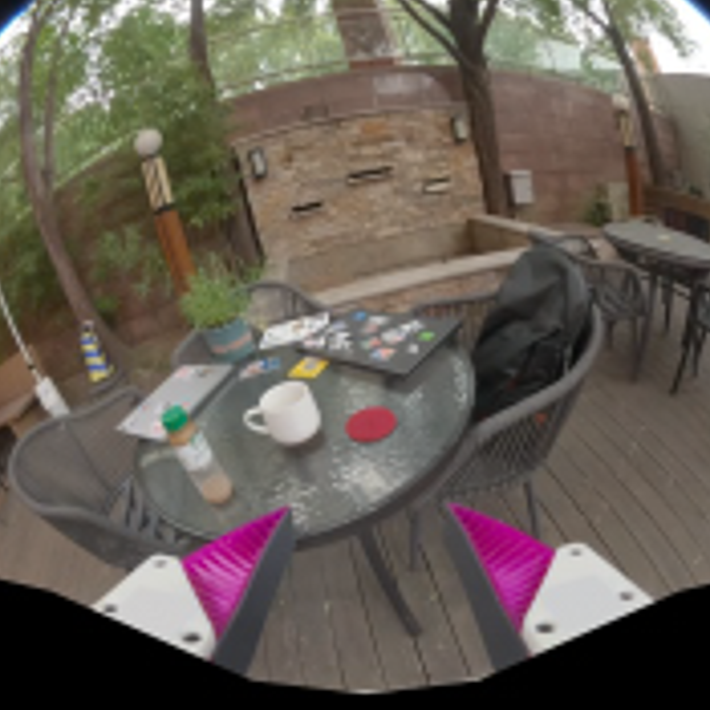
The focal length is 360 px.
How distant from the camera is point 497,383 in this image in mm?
777

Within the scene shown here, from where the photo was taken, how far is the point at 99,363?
8.371 feet

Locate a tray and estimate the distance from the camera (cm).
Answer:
(379, 338), 85.1 cm

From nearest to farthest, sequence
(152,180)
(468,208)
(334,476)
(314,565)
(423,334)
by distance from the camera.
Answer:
1. (334,476)
2. (423,334)
3. (314,565)
4. (152,180)
5. (468,208)

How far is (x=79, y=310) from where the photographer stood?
254.4cm

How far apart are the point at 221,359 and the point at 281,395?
1.380 feet

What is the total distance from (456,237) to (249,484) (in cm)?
400.1

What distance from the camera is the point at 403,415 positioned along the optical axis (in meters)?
0.619

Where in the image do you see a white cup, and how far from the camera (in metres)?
(286,411), 0.575 metres

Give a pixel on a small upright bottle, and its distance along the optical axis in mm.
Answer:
[204,456], 484 mm

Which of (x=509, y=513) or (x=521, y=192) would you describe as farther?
(x=521, y=192)

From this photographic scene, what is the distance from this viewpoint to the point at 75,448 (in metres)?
0.909

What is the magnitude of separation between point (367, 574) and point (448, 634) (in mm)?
356

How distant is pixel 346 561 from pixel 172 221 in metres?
2.524

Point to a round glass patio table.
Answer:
(338, 468)

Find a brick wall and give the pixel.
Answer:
(359, 164)

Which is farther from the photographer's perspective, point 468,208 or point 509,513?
point 468,208

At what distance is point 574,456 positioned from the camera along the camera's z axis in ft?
3.976

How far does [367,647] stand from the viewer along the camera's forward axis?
77.5cm

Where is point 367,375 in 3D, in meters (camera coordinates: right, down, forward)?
(0.026, 0.043, 0.762)

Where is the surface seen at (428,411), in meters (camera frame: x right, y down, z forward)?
(0.129, 0.100, 0.614)

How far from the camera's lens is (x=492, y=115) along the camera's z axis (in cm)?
317.5
